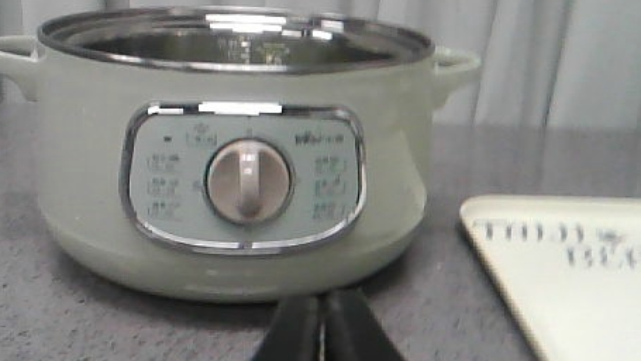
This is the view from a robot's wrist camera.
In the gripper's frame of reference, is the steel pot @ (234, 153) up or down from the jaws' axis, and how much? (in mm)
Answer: 43 down
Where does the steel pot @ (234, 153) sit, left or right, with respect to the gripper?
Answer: left
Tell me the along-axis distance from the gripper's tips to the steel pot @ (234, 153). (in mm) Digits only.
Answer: 203
